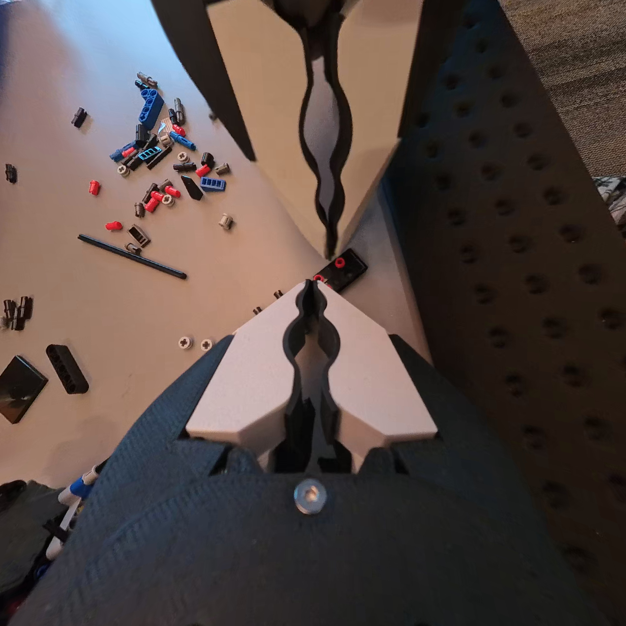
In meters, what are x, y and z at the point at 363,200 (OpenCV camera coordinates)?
(0.023, -0.052, 0.120)

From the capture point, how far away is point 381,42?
81 mm

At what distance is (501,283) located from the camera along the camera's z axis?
0.419 ft

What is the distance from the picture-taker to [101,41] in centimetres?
24.7

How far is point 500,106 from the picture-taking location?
148 mm

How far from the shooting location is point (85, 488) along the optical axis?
0.473 ft

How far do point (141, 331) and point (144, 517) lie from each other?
15.3 cm

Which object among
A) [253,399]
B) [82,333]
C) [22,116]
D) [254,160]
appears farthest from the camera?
[22,116]

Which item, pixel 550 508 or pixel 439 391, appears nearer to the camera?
pixel 439 391

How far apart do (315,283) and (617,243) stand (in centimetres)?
14.3

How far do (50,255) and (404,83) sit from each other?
0.26m

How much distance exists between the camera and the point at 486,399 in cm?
11.9

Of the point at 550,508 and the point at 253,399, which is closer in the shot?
the point at 253,399

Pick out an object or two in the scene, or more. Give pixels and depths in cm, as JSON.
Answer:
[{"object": "beige tabletop", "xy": [237, 271], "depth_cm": 17.3}, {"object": "black liftarm", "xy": [67, 369], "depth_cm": 16.5}, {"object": "dark perforated panel", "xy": [508, 271], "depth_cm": 12.8}, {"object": "black beam assembly", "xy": [345, 271], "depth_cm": 15.7}, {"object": "partly built model", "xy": [80, 488], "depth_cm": 14.3}, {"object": "long black axle", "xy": [132, 257], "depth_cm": 18.1}]

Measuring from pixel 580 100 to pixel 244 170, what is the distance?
4.625 feet

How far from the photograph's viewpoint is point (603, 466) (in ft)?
0.34

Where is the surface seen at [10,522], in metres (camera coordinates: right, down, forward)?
(-0.140, 0.097, 0.121)

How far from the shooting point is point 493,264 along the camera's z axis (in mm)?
130
